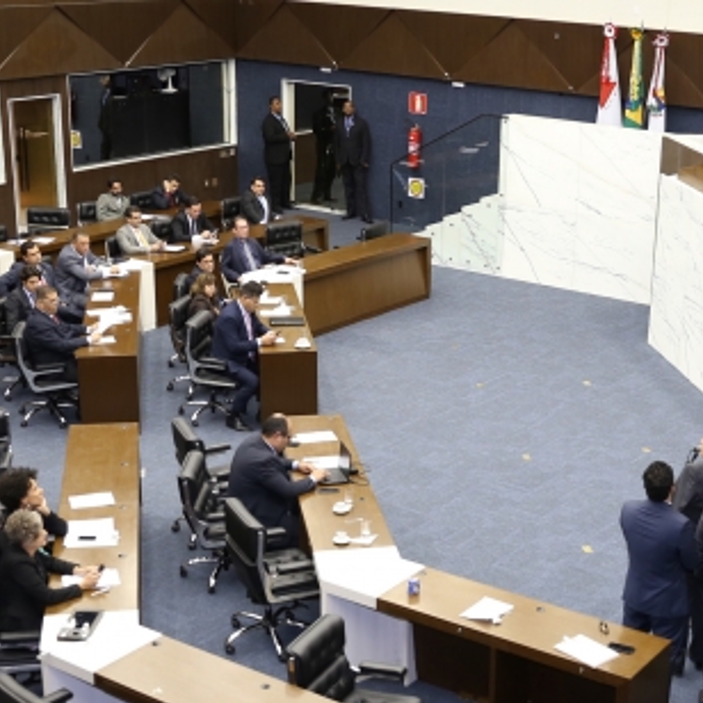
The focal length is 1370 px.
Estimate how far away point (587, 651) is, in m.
7.12
